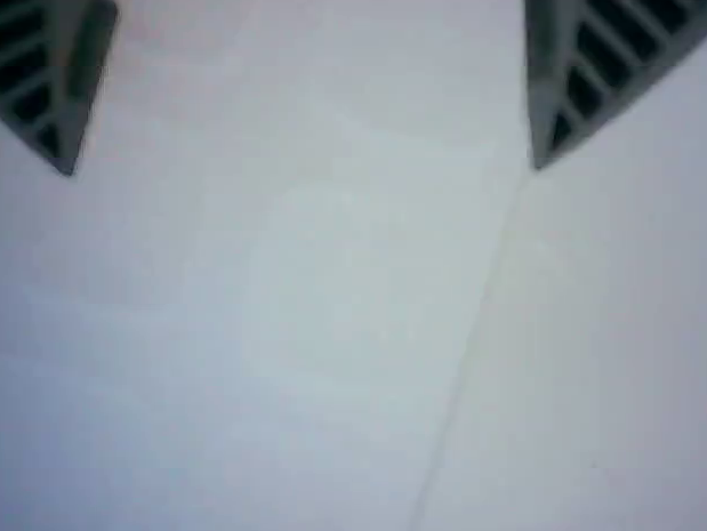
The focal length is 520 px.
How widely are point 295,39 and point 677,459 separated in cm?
27.9

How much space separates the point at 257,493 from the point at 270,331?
77 millimetres

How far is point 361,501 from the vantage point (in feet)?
0.82

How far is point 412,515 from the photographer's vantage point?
251 millimetres

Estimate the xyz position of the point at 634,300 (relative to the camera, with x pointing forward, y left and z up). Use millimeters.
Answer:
(259, -137, -17)

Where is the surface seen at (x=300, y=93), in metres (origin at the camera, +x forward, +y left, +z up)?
(0.263, 0.027, 0.088)

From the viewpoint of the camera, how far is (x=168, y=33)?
0.855ft

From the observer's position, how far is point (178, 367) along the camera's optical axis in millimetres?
252

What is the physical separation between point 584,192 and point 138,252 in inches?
8.71

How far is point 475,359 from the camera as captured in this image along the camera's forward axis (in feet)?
0.84

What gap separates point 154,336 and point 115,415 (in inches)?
1.63

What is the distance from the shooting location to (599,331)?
0.847 ft

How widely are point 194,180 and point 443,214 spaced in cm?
12.5

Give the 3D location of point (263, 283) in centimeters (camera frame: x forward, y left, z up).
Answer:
(25.4, 4.4, -0.9)

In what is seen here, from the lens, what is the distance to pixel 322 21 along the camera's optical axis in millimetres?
262

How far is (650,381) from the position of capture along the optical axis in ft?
0.84

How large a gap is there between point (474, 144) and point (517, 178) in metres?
0.03

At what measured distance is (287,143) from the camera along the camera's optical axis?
0.26 m
